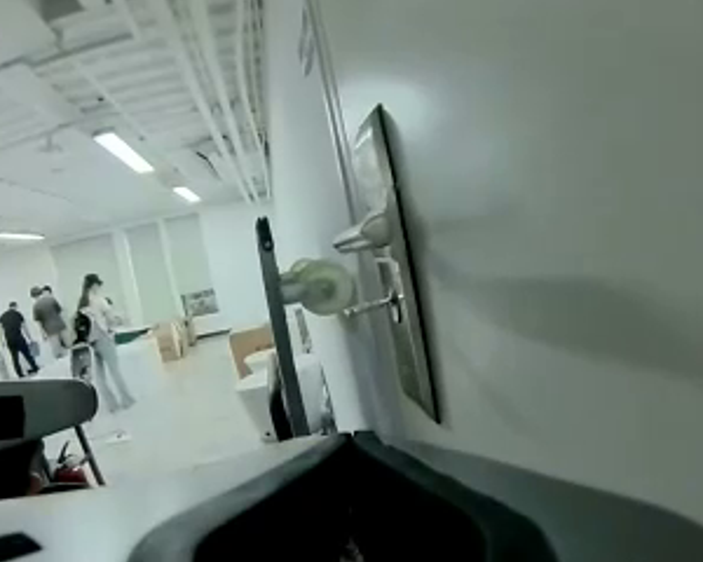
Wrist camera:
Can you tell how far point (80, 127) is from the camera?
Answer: The depth of point (80, 127) is 233.7 centimetres.
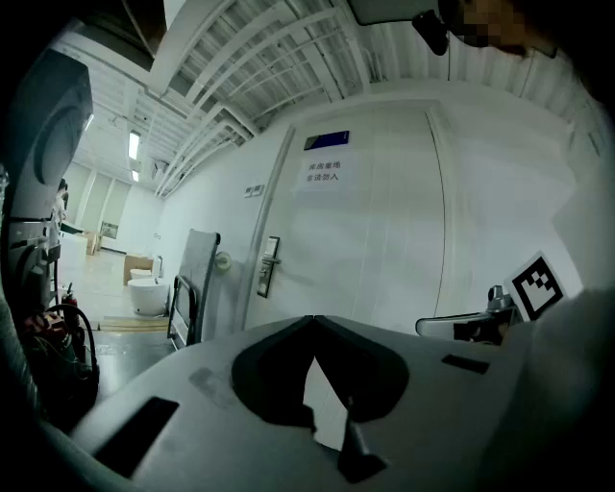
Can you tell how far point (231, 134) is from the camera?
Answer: The depth of point (231, 134) is 132.7 centimetres.
